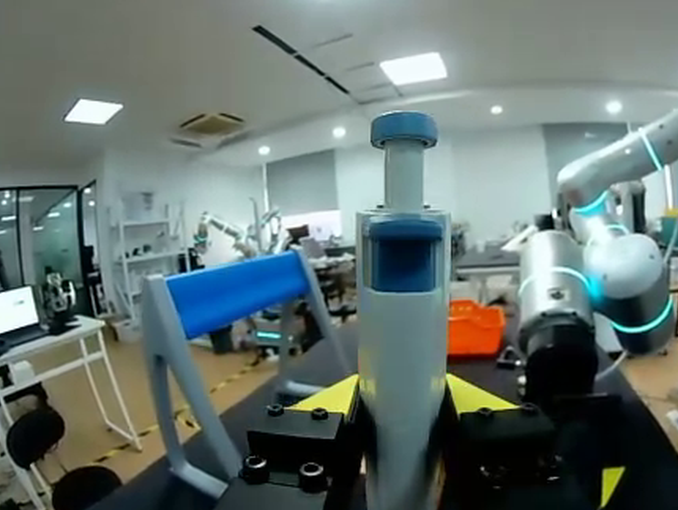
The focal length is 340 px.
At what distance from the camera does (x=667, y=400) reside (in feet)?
3.27

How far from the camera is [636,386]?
125.4 cm

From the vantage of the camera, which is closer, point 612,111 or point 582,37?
point 582,37

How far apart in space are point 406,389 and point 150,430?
7.435 ft

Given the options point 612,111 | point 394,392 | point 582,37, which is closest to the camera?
point 394,392

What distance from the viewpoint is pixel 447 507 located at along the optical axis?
26.8cm

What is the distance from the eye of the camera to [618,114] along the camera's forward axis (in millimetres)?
3474

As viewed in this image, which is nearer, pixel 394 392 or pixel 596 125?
pixel 394 392

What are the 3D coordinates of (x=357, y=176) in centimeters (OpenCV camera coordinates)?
(30.3, -140.7, 588.6)

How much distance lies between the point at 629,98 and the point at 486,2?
9.791 ft

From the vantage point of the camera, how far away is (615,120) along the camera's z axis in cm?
378.5

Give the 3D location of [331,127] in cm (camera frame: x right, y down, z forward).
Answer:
(-14.8, -184.3, 462.7)

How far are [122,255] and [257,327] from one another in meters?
2.34

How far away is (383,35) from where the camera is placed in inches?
92.77

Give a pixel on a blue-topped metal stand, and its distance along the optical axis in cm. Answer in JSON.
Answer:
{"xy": [234, 296], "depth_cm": 39.1}

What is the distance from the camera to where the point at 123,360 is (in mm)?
2864

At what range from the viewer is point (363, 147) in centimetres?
579.4

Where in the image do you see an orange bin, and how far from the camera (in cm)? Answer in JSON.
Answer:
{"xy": [480, 329], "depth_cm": 63.9}

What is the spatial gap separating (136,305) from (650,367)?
5412mm
